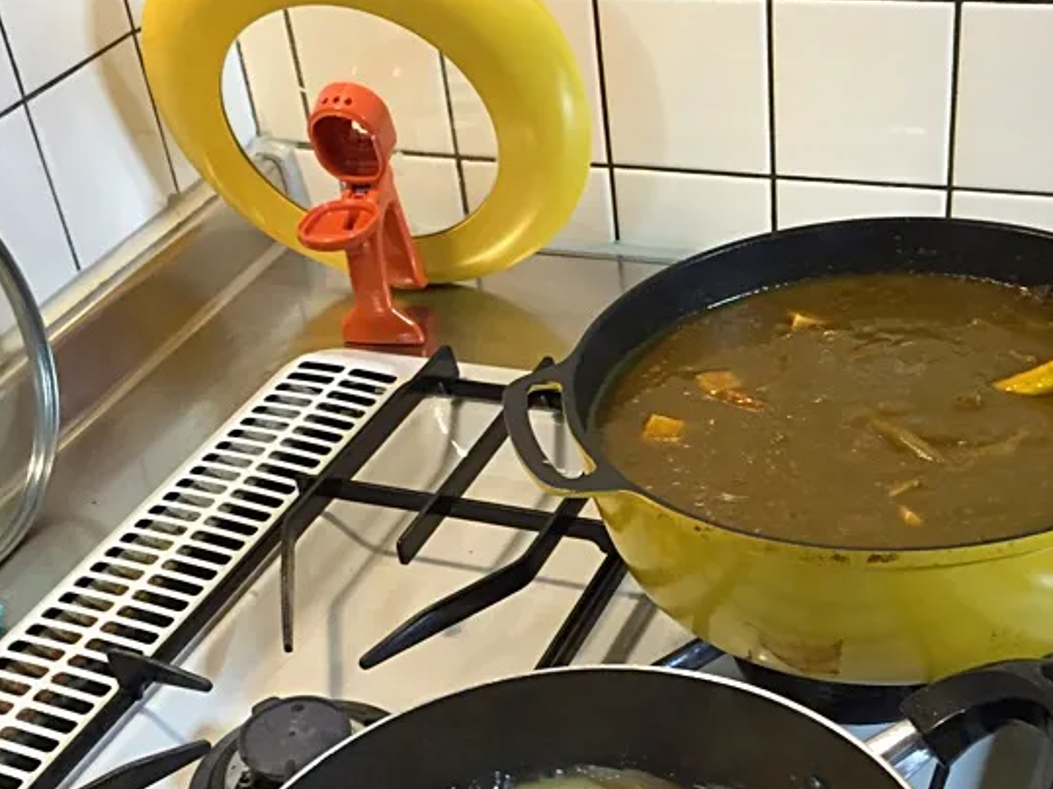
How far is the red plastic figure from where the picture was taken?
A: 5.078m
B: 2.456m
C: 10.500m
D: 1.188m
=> D
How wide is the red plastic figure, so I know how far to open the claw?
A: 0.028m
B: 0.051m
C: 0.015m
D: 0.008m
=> B
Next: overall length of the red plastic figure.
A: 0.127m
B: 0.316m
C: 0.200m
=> A
